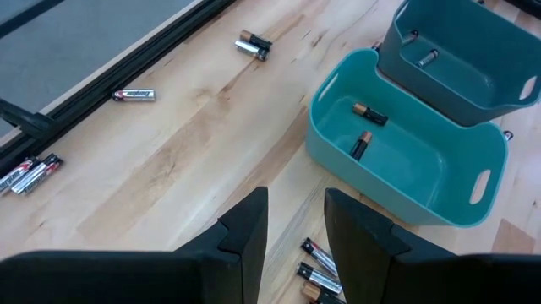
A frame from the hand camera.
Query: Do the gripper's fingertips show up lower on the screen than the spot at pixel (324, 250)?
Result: No.
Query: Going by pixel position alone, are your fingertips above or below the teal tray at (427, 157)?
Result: Below.
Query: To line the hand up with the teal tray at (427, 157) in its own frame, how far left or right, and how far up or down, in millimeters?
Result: 195 millimeters right / 72 millimeters down.
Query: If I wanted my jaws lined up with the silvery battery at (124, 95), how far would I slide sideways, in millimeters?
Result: 193 millimeters left.
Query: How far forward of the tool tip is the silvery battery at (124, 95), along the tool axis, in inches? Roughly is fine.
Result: 9 inches.
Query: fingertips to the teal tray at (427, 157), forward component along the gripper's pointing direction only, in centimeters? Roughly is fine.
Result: 24 centimeters.
